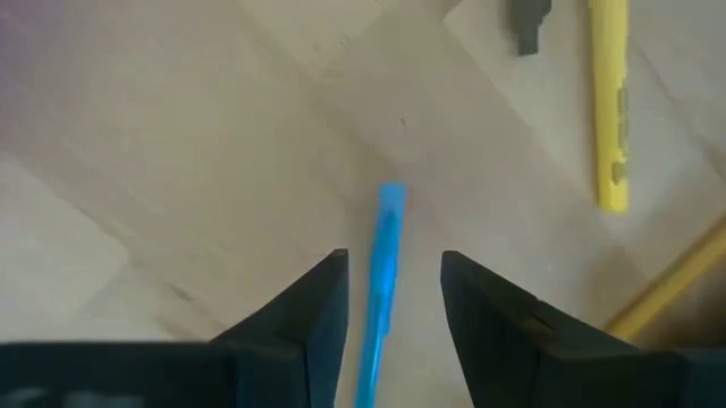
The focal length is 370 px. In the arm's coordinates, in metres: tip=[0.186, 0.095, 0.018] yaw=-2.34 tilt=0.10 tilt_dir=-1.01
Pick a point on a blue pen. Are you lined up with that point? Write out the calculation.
Blue pen: pixel (386, 266)
Where the gripper would land: (388, 232)
Gap right in the picture ≈ -0.001 m
Gap up in the picture ≈ -0.013 m
Picture right, in the arm's axes = (cos(yaw), sin(yaw)) = (cos(-2.34), sin(-2.34)) = (-0.696, -0.718)
Picture up, in the arm's axes = (-sin(yaw), cos(yaw)) = (0.718, -0.696)
Move = gap right × picture right + gap up × picture up = -0.001 × (-0.696, -0.718) + (-0.013) × (0.718, -0.696) = (-0.009, 0.010) m
New position = tip + move = (0.186, 0.095) + (-0.009, 0.010) = (0.177, 0.105) m
Distance to move = √((-0.009)² + 0.010²) = 0.013 m
Lined up (within 0.02 m)? 0.013 < 0.02, so yes
